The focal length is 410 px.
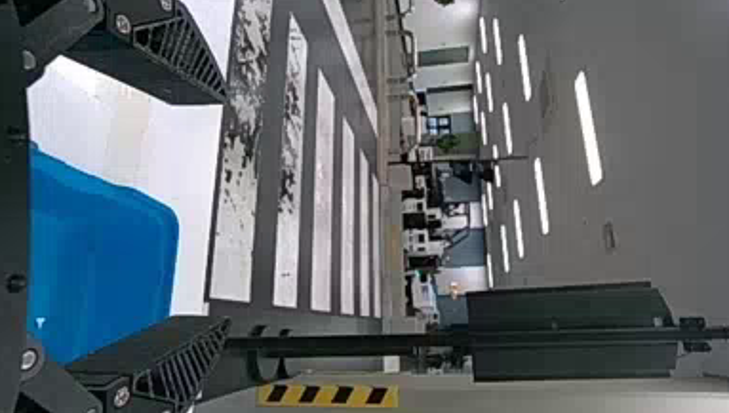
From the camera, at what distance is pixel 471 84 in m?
8.029

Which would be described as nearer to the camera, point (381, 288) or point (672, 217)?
point (672, 217)

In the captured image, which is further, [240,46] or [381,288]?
[381,288]

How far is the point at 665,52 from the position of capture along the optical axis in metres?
2.955

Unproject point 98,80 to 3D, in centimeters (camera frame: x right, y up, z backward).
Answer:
(-28.1, 13.3, -44.0)

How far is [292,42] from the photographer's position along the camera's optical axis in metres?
3.298

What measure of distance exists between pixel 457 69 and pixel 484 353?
7503mm

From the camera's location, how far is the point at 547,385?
213.9 centimetres

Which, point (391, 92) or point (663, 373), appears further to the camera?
point (391, 92)

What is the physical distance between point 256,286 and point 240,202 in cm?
49.9

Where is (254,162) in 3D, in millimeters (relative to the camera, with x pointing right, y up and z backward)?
(-663, 264, -2506)

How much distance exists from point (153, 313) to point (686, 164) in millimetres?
3333

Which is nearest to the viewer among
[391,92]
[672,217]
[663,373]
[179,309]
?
[179,309]

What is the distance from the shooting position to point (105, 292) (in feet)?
1.333

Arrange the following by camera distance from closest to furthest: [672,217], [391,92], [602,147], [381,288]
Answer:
1. [672,217]
2. [602,147]
3. [381,288]
4. [391,92]

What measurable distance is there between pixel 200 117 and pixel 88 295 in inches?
12.28

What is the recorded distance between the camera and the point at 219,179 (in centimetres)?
212.4

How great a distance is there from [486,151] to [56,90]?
7.548m

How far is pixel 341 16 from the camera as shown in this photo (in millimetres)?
5061

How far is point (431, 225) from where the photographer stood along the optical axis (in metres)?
7.406

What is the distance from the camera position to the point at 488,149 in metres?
7.409

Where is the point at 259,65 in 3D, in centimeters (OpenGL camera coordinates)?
(-67.5, 91.2, -268.4)

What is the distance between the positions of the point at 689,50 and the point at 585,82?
5.211ft
